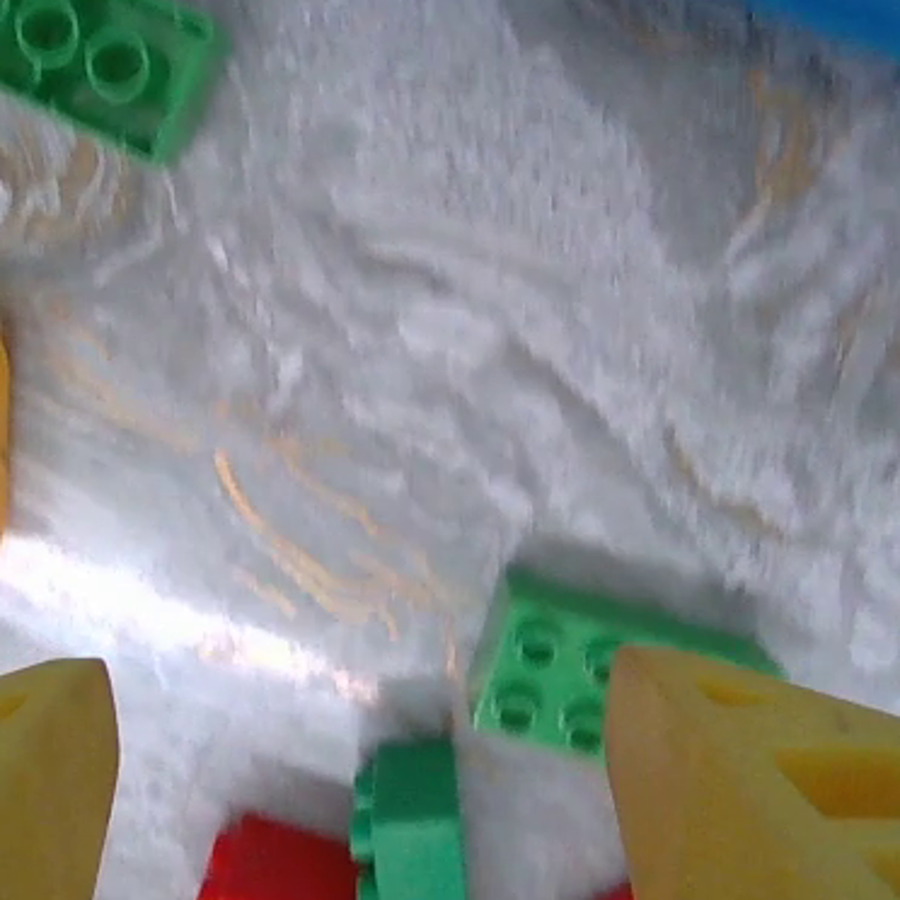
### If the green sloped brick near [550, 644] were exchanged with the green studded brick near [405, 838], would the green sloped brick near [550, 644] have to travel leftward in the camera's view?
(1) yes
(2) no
(1) yes

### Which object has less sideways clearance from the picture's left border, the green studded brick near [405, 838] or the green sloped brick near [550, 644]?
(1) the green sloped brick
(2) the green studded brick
(2) the green studded brick

